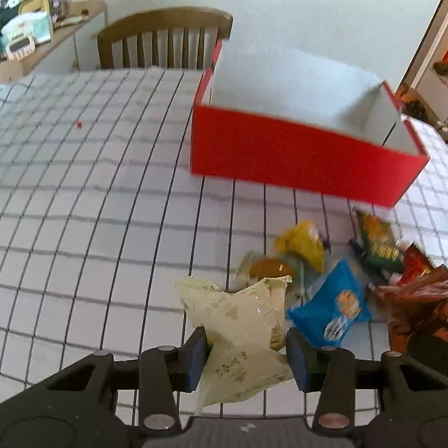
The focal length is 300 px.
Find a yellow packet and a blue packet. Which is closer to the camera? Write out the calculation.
Yellow packet: pixel (304, 245), depth ≈ 28.2 cm
Blue packet: pixel (334, 310), depth ≈ 25.1 cm
Comparison: 25.1 < 28.2
Closer: blue packet
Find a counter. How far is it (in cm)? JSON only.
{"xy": [51, 205], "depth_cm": 30.3}
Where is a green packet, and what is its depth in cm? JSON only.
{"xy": [380, 240], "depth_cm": 30.5}
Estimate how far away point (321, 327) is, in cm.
24.8
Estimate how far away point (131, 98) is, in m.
0.42
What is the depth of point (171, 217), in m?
0.32
